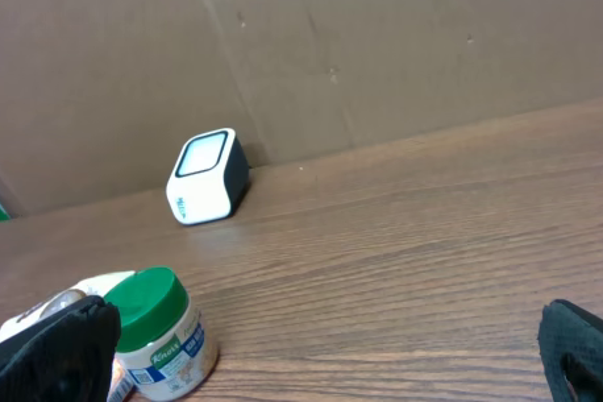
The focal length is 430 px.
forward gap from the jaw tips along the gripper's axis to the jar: 5.9 in
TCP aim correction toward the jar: left 4.9 in / down 7.0 in
